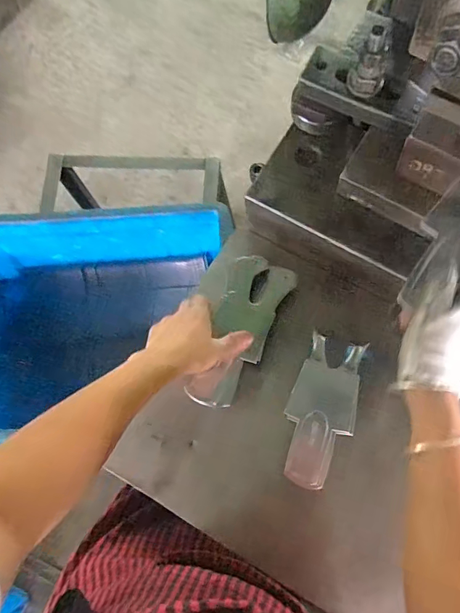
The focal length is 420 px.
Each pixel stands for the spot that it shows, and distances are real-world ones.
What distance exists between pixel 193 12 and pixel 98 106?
0.536m

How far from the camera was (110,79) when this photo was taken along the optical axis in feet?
5.196

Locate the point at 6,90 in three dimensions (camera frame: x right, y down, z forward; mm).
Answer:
(-799, -760, 1737)

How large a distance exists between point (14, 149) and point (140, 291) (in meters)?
1.244

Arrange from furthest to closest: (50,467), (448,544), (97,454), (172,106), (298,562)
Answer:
(172,106)
(298,562)
(97,454)
(50,467)
(448,544)

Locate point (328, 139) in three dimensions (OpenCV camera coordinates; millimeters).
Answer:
(119, -189, 508)

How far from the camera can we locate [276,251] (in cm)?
54.0

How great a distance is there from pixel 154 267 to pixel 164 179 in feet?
2.724

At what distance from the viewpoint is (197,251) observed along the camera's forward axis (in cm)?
68.5

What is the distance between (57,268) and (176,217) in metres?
0.237

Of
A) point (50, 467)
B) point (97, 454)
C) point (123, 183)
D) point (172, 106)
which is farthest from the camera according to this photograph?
point (172, 106)

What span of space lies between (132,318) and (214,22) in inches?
56.77

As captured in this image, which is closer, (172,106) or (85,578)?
(85,578)

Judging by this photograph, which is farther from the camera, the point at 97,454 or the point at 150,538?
the point at 150,538

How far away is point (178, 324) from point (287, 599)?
30.1 cm

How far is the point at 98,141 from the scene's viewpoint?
59.93 inches

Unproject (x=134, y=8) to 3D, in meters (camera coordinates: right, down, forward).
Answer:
(-0.341, -1.088, 1.778)

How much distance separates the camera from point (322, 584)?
408mm

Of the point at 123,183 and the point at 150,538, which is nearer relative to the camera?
the point at 150,538

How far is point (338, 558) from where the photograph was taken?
1.358ft

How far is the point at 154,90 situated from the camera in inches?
62.27

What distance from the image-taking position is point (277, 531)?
434mm

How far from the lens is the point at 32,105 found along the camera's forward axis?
1.692 m
